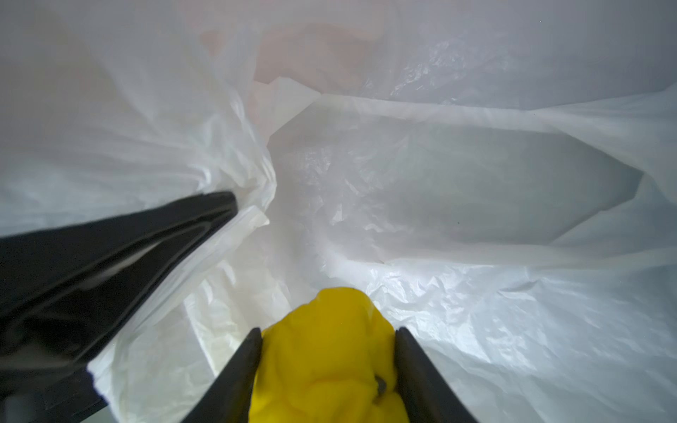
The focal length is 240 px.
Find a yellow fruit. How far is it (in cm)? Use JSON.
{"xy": [328, 354], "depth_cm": 7.3}
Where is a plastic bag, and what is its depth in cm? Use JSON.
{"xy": [497, 221], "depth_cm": 18.1}
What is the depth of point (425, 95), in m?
0.203
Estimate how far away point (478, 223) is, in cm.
18.5
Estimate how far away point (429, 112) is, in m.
0.201
